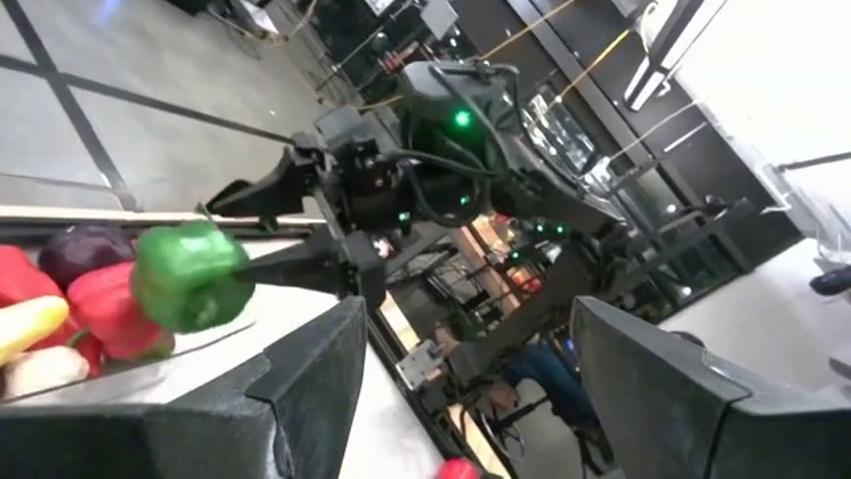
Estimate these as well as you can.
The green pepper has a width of 0.076 meters.
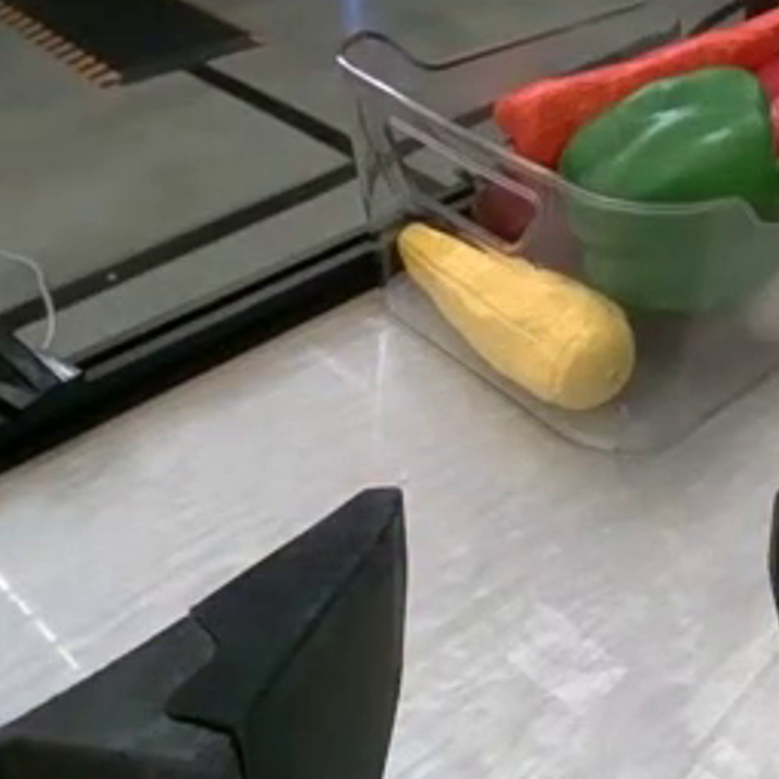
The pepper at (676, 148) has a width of 0.075 meters.
